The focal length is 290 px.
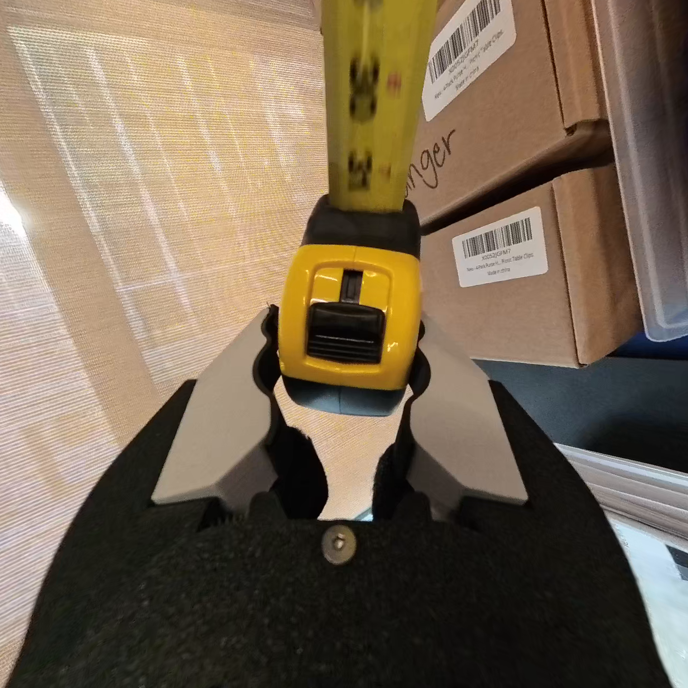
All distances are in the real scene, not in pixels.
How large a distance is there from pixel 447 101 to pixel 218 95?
34.4 cm

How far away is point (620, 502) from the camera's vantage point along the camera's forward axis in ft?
0.494

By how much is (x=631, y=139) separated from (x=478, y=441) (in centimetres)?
12.4

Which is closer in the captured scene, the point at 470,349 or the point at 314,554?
the point at 314,554

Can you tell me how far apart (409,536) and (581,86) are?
6.20 inches

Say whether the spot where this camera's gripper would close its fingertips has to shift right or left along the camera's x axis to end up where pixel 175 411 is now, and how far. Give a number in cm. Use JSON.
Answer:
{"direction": "left", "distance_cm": 4.7}

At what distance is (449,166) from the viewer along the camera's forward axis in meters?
0.154

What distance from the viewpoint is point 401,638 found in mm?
40

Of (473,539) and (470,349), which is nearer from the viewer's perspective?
(473,539)

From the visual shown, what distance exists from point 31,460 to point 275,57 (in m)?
0.541

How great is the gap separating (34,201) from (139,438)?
0.344 meters

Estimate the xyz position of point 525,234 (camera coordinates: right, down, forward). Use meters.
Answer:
(0.084, -0.051, 0.133)

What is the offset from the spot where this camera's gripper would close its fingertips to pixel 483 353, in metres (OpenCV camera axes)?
(0.085, 0.020, 0.022)

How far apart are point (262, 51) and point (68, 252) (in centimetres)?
35.2

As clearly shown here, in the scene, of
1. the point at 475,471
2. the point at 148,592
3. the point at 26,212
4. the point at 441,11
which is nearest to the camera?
the point at 148,592

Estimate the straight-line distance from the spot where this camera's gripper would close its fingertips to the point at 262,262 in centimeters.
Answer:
24.7

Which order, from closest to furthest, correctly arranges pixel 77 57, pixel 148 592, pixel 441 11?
1. pixel 148 592
2. pixel 441 11
3. pixel 77 57

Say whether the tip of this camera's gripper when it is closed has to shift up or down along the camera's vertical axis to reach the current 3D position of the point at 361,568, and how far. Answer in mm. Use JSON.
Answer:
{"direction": "down", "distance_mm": 51}

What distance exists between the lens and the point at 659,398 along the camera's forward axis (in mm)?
147

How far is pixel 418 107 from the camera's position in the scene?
0.086 meters

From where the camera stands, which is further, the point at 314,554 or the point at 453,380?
the point at 453,380

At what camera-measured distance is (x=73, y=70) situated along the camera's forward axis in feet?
0.942

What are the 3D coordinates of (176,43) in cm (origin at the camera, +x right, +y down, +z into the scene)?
(-19.3, -34.6, 33.3)

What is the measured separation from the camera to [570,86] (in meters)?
0.105

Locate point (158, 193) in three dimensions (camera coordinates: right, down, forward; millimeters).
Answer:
(-202, -164, 315)

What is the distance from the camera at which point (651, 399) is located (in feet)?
0.492

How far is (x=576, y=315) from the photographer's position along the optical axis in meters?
0.126
